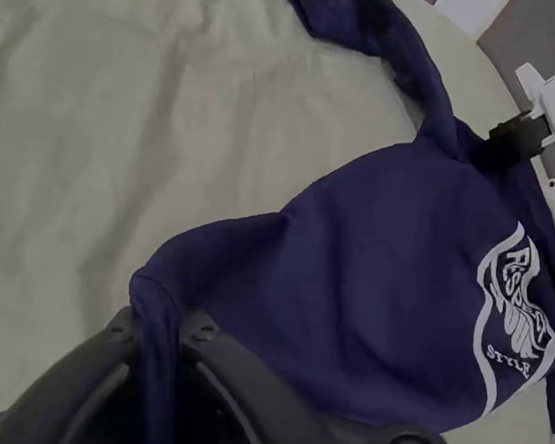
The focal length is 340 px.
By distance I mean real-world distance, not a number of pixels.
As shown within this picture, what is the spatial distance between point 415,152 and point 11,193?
0.32m

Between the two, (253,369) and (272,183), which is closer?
(253,369)

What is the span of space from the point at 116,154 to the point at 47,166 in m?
0.04

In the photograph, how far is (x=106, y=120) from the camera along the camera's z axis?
0.600 ft

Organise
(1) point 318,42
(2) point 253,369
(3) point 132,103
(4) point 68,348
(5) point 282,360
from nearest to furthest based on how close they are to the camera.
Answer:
(2) point 253,369
(4) point 68,348
(5) point 282,360
(3) point 132,103
(1) point 318,42

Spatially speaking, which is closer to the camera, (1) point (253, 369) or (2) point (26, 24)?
(1) point (253, 369)

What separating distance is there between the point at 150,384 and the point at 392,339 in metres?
0.16

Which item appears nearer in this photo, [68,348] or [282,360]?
[68,348]

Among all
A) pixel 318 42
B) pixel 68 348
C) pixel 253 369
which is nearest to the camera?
pixel 253 369

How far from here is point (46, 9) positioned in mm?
189

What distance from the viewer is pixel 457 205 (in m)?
0.27

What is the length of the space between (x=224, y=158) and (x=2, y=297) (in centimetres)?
15.5

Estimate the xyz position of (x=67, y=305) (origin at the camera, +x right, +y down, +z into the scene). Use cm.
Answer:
(-9.5, 4.3, 13.8)

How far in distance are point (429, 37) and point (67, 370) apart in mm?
771

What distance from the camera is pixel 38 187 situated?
0.15m

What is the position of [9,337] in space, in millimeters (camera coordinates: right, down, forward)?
(-115, 59, 117)

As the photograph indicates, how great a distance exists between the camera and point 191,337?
0.09 metres

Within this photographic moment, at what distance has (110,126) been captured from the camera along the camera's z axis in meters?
0.18

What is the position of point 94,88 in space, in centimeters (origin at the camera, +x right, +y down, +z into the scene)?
(-11.5, -8.7, 18.7)

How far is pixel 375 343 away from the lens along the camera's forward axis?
0.19m

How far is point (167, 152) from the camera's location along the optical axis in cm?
19.8

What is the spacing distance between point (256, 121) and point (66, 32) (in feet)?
0.53

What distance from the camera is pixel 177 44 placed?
0.24m
